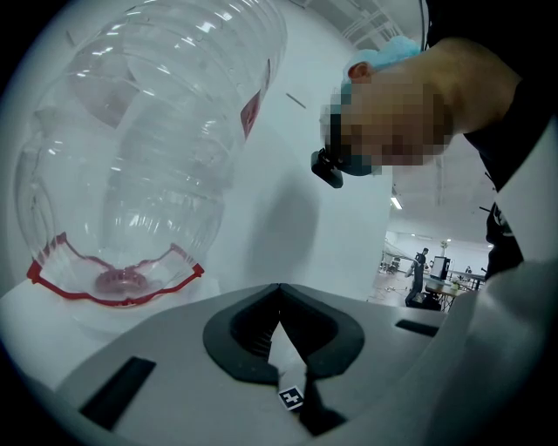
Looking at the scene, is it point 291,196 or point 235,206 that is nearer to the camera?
point 235,206

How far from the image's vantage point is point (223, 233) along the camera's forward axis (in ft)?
0.91

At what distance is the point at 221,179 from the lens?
0.867 ft

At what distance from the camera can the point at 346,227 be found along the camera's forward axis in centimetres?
49.8

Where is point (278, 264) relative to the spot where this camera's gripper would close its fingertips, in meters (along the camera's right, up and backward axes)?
(-0.008, -0.064, -0.243)

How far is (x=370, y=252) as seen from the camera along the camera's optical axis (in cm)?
65.3

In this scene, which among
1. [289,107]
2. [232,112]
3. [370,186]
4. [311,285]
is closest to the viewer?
[232,112]

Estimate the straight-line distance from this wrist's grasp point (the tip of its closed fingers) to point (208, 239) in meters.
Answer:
0.22

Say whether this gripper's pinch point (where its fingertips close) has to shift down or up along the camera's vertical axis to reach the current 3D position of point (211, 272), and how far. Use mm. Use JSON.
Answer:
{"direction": "down", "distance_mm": 57}

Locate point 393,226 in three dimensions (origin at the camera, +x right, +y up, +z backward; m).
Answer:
(4.706, -0.164, -4.375)

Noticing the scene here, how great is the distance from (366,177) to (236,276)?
69.7 cm

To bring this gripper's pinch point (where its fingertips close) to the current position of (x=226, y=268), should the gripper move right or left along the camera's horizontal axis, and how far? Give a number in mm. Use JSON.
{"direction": "left", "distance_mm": 128}

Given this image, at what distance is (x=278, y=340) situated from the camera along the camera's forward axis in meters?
0.38

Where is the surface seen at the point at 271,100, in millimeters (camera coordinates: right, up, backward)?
(-20, 350, -297)

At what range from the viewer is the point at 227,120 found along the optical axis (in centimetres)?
24.9

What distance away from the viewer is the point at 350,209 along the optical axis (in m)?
0.50

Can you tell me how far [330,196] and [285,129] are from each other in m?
0.26

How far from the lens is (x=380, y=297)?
3.04 metres

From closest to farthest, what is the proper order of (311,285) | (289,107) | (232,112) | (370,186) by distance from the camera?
1. (232,112)
2. (289,107)
3. (311,285)
4. (370,186)

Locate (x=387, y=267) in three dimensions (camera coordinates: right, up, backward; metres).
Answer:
(3.975, -1.680, -3.851)

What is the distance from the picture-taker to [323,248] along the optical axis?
0.44m

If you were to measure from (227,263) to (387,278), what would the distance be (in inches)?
211.17

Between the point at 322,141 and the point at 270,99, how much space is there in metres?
0.21

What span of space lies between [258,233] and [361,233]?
20.08 inches

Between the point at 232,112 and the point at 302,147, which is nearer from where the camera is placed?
the point at 232,112

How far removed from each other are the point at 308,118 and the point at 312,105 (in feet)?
0.23

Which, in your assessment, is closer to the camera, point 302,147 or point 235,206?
point 235,206
